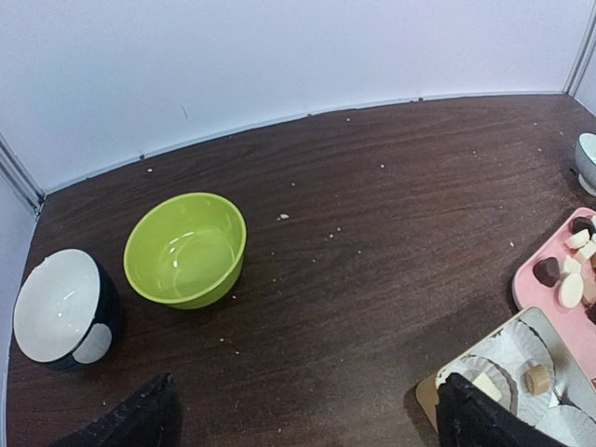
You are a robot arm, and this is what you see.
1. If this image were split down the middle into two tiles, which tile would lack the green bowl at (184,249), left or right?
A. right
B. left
A. right
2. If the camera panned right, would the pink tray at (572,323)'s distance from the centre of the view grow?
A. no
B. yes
A. no
